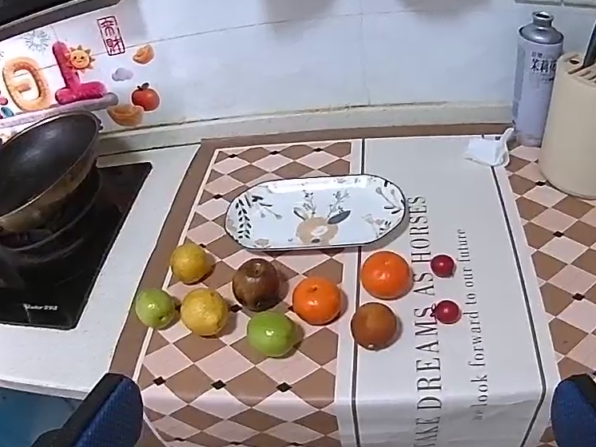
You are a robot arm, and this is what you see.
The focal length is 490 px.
**Tell me how long the plate is, end to end. In m, please. Answer in a sentence.**
The longest side of the plate is approximately 0.281 metres.

**Give me the depth of the black wok. In m, please. Answer in a sentence.**
In camera coordinates, the black wok has a depth of 0.825 metres.

